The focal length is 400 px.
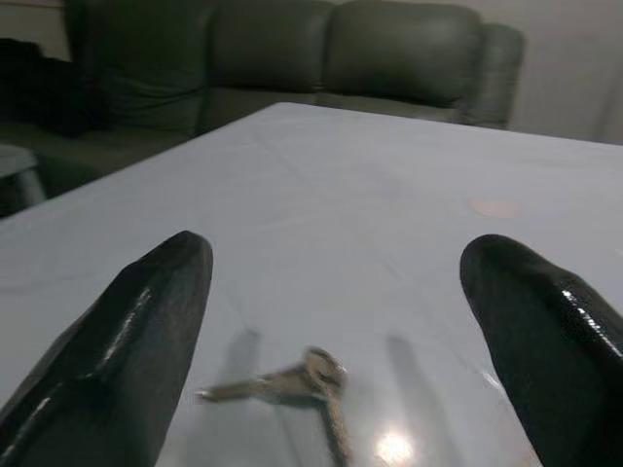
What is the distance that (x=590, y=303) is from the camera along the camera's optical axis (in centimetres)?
6.6

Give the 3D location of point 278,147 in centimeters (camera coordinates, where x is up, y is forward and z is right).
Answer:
(10.8, 50.0, -4.3)

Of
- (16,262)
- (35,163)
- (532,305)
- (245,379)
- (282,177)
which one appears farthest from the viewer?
(35,163)

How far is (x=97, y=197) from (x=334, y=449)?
0.29 meters

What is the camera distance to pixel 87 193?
0.34 metres

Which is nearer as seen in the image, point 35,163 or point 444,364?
point 444,364

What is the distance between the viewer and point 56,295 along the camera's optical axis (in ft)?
0.73

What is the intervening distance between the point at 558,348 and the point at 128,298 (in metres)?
0.07

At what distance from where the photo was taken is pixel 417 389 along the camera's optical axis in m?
0.18

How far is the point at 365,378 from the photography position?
185 millimetres

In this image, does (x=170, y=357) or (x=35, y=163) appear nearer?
(x=170, y=357)

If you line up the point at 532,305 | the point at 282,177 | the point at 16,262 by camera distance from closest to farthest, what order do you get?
the point at 532,305, the point at 16,262, the point at 282,177

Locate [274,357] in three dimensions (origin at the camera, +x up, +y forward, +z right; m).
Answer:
(-0.062, 0.192, -0.019)

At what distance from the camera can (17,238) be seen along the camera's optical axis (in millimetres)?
269

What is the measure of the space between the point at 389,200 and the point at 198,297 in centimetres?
29.7

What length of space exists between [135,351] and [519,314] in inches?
2.74

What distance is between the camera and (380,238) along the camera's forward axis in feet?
0.99

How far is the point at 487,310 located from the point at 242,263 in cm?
19.1

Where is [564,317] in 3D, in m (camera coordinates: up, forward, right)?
(-0.014, 0.065, 0.042)

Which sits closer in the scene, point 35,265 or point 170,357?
point 170,357

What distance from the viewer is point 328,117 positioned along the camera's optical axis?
80.0 cm

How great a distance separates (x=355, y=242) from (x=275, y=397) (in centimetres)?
14.7

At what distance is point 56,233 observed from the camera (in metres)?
0.28
